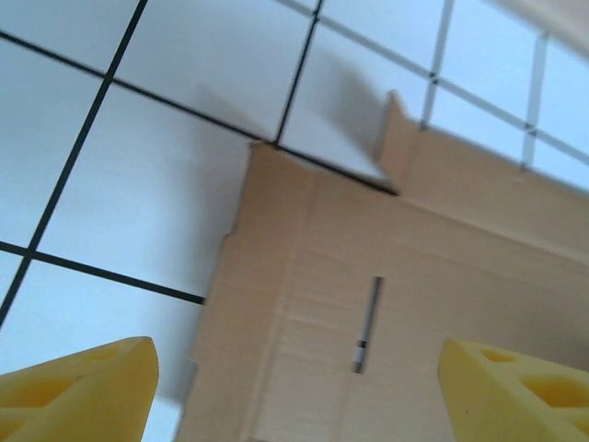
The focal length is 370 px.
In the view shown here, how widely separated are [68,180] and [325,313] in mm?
158

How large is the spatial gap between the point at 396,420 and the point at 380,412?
1.2cm

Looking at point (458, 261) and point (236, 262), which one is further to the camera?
point (458, 261)

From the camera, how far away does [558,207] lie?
0.975 ft

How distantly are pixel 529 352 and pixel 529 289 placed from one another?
0.150ft

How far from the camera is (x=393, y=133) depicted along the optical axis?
254mm

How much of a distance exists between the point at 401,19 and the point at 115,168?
9.04 inches

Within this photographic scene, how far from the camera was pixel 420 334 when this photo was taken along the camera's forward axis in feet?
0.779

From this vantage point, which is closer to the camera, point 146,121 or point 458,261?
point 146,121

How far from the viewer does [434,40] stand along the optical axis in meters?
0.280

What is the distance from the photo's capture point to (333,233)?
22.8cm

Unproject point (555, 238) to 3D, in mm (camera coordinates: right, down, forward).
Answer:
(212, 12, 291)

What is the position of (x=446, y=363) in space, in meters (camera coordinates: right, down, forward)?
(0.039, 0.035, 0.091)

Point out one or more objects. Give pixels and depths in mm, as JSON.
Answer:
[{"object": "cardboard", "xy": [442, 259], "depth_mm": 252}]

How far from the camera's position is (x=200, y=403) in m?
0.189

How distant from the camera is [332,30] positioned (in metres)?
0.250

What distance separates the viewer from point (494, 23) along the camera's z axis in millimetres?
305

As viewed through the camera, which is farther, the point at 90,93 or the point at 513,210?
the point at 513,210
